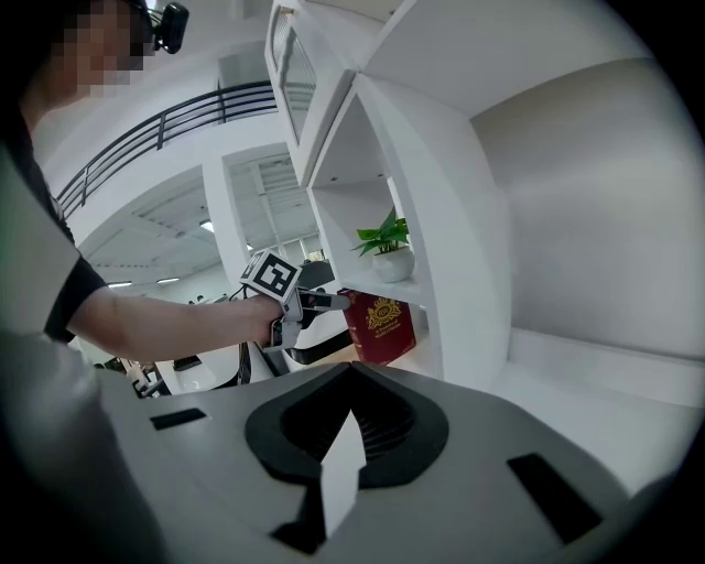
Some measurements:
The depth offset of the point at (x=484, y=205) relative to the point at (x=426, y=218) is 4.6 centimetres.
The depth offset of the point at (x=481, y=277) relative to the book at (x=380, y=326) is -20.8 centimetres.
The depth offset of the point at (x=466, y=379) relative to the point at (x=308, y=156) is -7.2 centimetres.
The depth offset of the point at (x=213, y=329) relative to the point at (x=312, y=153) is -5.4 centimetres.
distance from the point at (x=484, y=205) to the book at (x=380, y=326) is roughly 32.1 centimetres
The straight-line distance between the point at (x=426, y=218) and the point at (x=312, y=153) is 24.5 centimetres.
